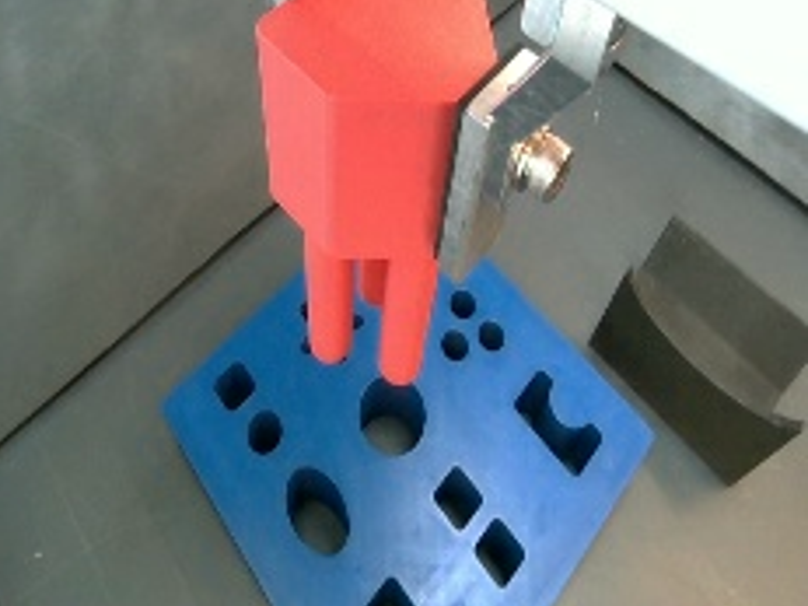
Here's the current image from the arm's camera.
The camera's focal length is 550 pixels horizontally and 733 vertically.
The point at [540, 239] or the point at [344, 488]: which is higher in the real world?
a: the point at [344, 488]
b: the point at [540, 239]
a

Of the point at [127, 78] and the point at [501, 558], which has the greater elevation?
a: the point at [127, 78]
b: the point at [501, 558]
a

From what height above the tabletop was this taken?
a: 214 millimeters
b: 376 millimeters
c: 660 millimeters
b

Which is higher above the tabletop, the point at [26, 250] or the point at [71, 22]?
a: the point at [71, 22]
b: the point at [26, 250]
a

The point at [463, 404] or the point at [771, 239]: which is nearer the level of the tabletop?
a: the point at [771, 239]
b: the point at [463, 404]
a

